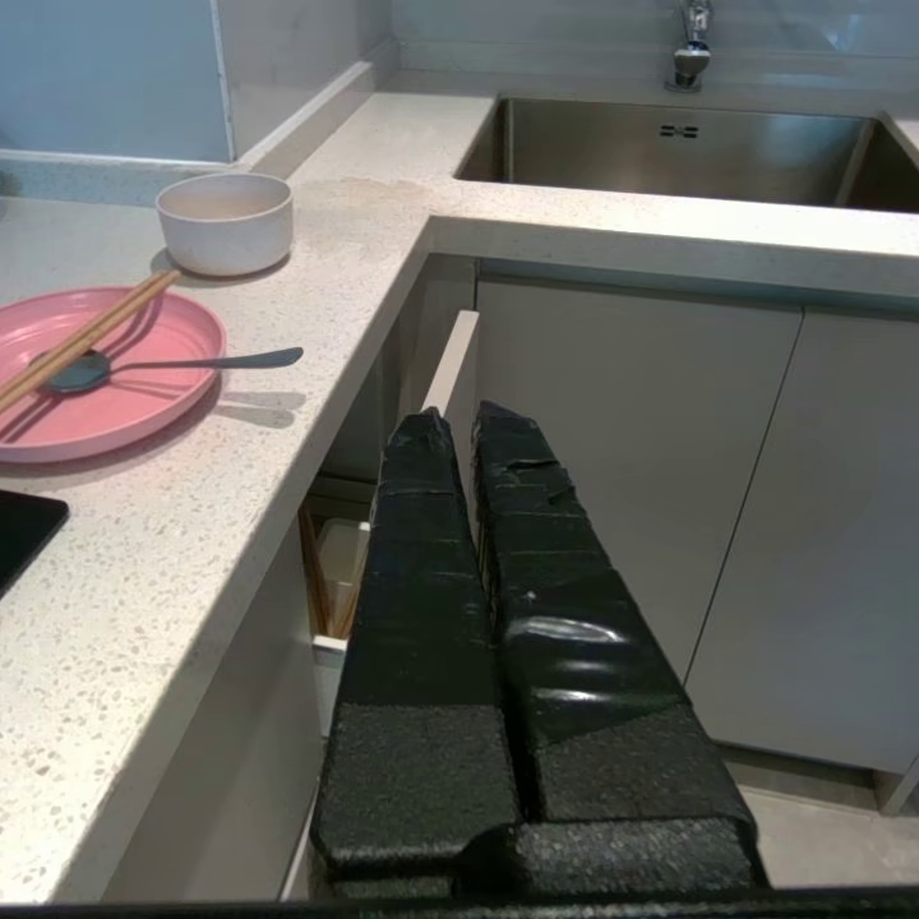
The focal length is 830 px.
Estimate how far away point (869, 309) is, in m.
0.76
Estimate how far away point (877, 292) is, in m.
0.73
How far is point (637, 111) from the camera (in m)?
1.14
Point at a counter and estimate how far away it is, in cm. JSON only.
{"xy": [106, 638], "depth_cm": 37.8}
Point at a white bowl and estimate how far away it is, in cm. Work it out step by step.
Position in the image: (225, 224)
Edge pixels: (161, 225), (292, 225)
Span in pixels = 292 - 161 = 131 px
Real span: about 10.4 cm
Distance = focal length * real span / span in pixels = 830 * 10.4 / 131 = 65.9 cm
